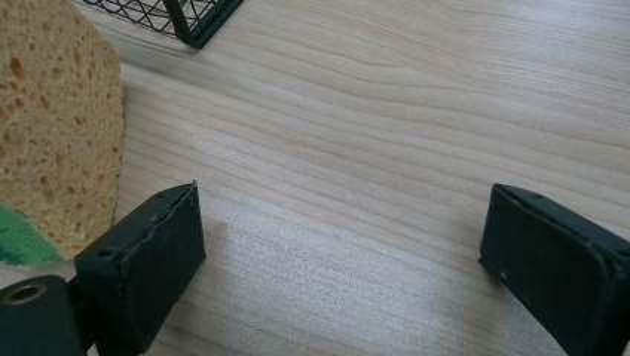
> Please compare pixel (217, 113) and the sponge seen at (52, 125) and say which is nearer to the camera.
It's the sponge seen at (52, 125).
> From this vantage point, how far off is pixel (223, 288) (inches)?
Looks like 3.7 in.
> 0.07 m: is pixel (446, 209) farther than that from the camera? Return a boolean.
True
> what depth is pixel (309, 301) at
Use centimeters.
Around 9.2 cm.
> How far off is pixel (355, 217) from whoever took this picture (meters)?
Roughly 0.104 m.
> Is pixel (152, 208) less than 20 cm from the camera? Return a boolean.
True
